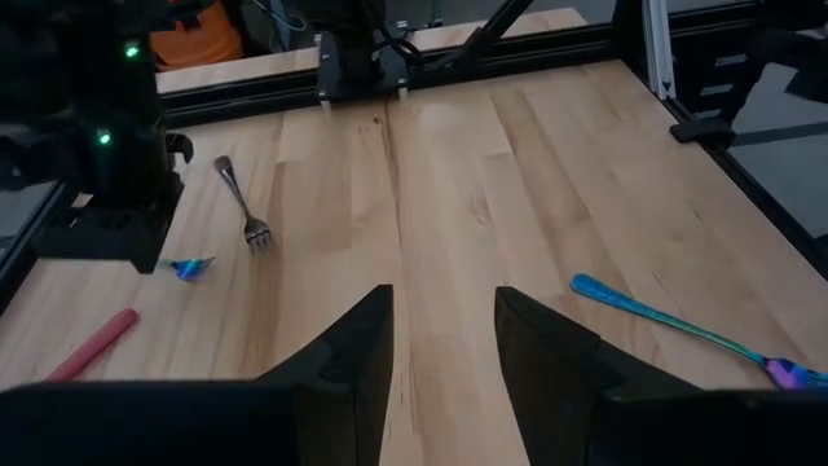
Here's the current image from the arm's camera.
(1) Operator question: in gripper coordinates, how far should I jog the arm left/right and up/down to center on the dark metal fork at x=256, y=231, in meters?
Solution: The gripper should go 0.175 m left and 0.085 m down.
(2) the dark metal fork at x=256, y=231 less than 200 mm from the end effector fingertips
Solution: No
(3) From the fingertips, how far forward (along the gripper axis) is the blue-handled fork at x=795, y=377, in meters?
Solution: That'd be 0.134 m.
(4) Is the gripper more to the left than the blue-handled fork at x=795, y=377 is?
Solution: Yes
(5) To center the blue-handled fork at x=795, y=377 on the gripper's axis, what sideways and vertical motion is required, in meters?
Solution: It's 0.244 m right and 0.128 m down.
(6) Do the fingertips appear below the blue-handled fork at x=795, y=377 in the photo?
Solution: No.
